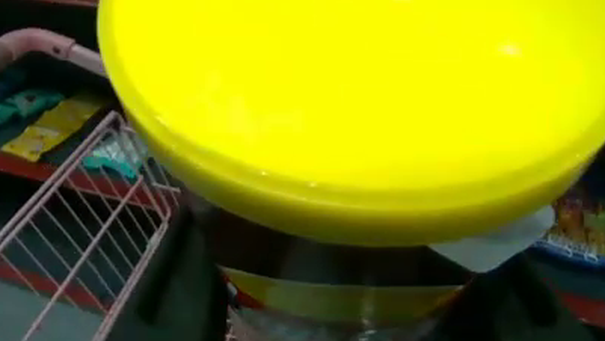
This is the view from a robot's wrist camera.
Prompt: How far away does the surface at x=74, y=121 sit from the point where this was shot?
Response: 1.168 metres from the camera.

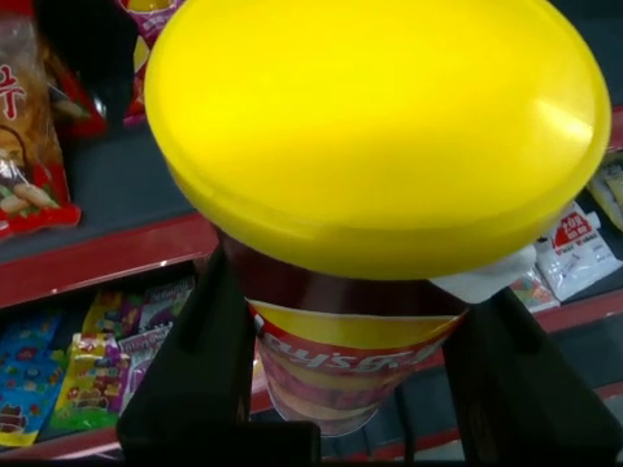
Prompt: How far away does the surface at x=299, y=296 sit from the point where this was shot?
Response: 0.067 metres from the camera.

